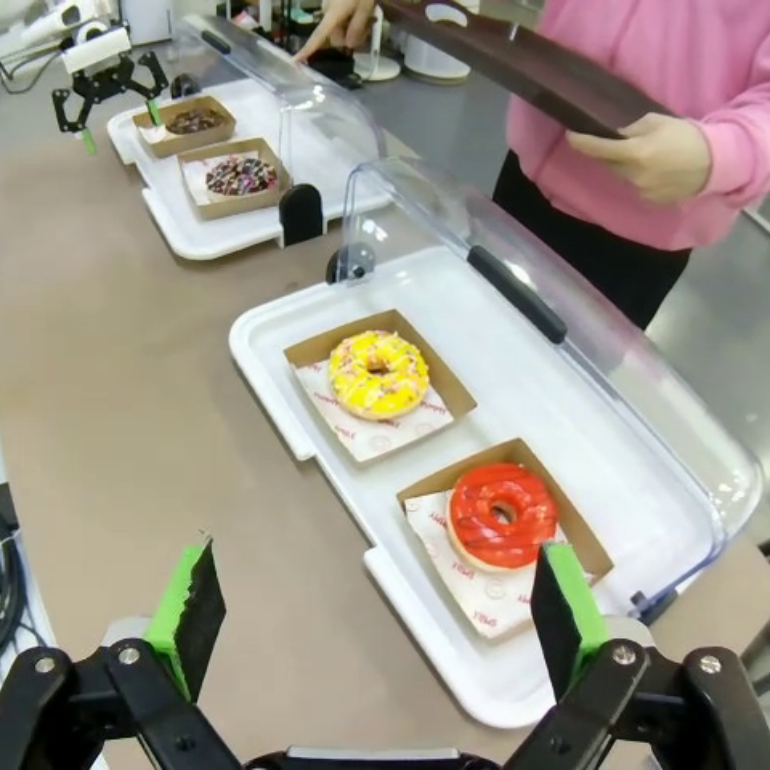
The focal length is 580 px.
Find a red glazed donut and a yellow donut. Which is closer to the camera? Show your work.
Red glazed donut: at (501, 506), depth ≈ 46.1 cm
Yellow donut: at (376, 369), depth ≈ 54.2 cm
Compare the depths: 46.1 < 54.2
Answer: red glazed donut
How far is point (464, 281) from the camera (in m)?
0.660
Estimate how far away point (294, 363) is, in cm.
55.1
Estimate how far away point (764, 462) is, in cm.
164.5
